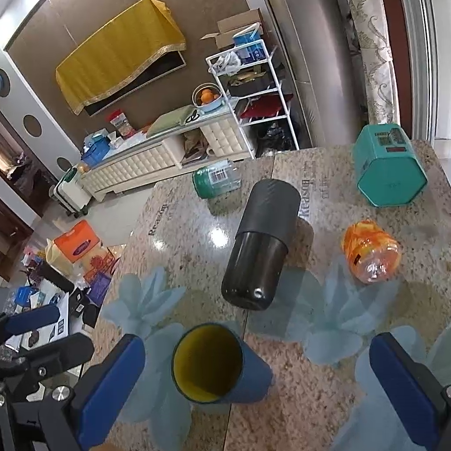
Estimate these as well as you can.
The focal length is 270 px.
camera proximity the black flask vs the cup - the cup
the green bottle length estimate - 8.7 centimeters
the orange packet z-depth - 28.4 centimeters
